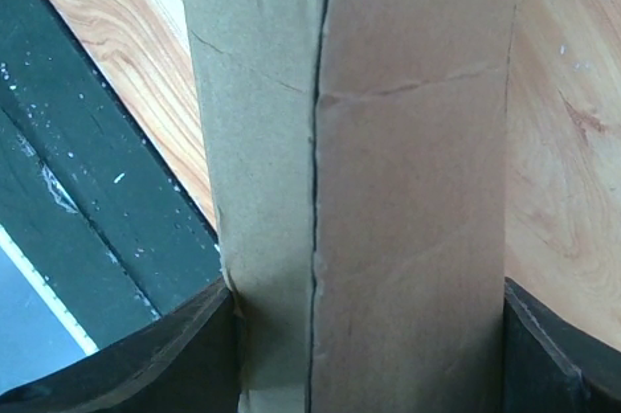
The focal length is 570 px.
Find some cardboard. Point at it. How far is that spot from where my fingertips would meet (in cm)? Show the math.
Where the fingertips would meet: at (342, 286), depth ≈ 14.9 cm
Cardboard: at (352, 8), depth ≈ 7.1 cm
Ahead = object depth - fingertip depth = 7.1 - 14.9 = -7.8 cm
Right of the fingertips ≈ 0.4 cm
Down from the fingertips ≈ -4.4 cm
Straight-line distance = √(ahead² + right² + down²) = √((-7.8)² + 0.4² + (-4.4)²) = 9.0 cm
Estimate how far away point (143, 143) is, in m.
0.322
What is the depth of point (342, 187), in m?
0.075
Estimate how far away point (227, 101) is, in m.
0.102
